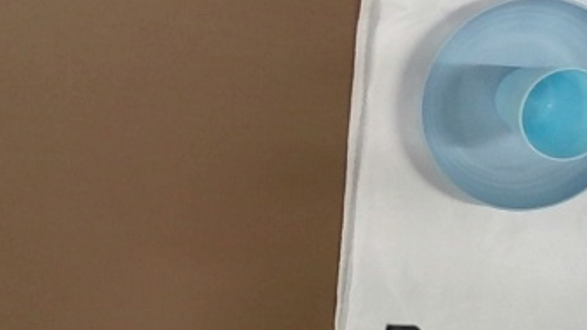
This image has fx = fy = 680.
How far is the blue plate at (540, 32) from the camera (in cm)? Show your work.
Actual size ≈ 19.3 cm
Opposite edges: (484, 10), (576, 194)
Size in the image = √((576 − 484)² + (194 − 10)²) = 206 px
Distance from the camera = focal length × actual size ÷ size in the image = 680 × 19.3 ÷ 206 = 63.7 cm
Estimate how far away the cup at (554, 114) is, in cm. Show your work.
Actual size ≈ 7.9 cm
Opposite edges: (554, 68), (554, 158)
Size in the image = 158 − 68 = 90 px
Distance from the camera = focal length × actual size ÷ size in the image = 680 × 7.9 ÷ 90 = 59.7 cm
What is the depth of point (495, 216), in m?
0.64
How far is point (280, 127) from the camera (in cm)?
63.6
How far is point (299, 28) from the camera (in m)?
0.62
